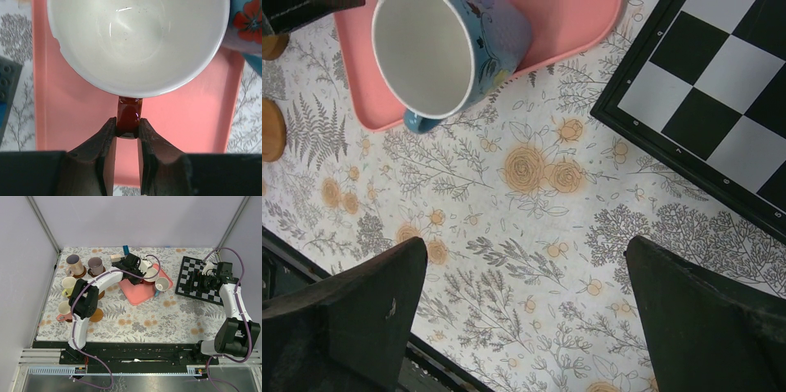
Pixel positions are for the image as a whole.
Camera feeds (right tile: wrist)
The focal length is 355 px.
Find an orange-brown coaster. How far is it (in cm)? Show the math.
Position in the image: (267, 129)
Opposite edges: (264, 99), (269, 161)
Size in the image = sqrt((269 - 264)^2 + (161 - 99)^2) = 62 px
Real size ≈ 8.9 cm
Depth = focal length * real size / size in the image = 355 * 8.9 / 62 = 51.0 cm
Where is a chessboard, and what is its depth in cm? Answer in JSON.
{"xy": [767, 98], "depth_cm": 21.1}
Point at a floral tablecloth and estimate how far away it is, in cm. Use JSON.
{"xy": [539, 204], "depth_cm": 31.8}
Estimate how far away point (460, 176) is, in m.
0.36
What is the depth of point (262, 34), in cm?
27.3
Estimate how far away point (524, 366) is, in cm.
34.9
